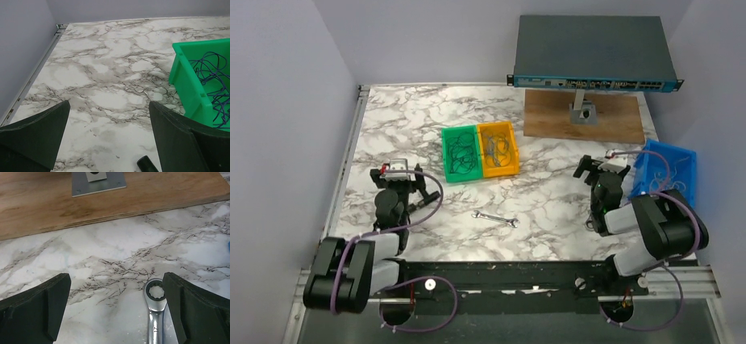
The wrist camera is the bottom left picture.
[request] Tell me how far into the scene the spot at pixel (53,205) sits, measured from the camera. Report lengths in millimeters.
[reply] The depth of the spot at pixel (53,205) is 295 millimeters.
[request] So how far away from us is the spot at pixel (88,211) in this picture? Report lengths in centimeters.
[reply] The camera sees the spot at pixel (88,211) at a depth of 27.7 centimeters.
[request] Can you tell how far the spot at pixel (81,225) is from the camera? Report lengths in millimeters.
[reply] The distance between the lens and the spot at pixel (81,225) is 277 millimeters.
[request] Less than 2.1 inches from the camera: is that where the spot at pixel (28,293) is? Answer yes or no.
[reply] No
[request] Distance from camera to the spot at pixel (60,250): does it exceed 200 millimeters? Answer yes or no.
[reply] Yes
